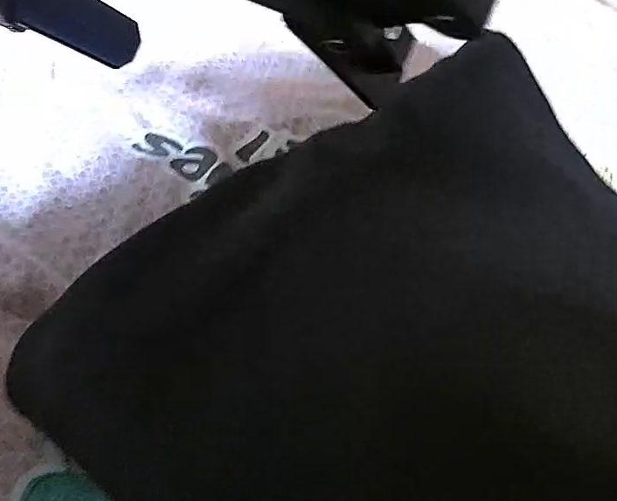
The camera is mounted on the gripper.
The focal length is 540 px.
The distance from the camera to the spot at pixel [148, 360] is ten centimetres.
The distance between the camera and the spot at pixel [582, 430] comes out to ten centimetres.
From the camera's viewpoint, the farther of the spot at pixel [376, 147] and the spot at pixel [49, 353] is the spot at pixel [376, 147].
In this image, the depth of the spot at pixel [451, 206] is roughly fourteen centimetres.
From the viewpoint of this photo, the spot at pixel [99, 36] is seventeen centimetres away.
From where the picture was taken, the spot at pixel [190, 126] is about twenty centimetres away.
